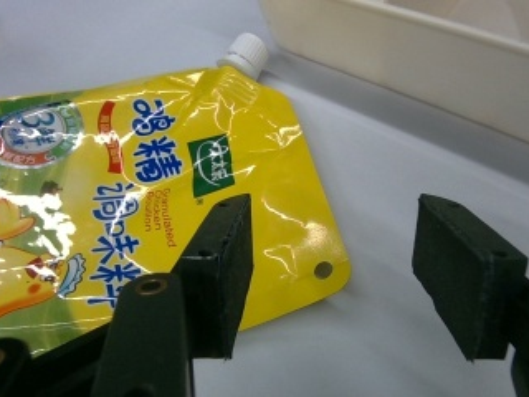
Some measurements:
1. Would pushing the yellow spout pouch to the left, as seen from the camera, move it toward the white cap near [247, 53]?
No.
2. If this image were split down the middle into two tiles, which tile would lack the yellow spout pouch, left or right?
Right.
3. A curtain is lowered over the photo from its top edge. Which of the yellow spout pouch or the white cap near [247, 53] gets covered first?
The white cap.
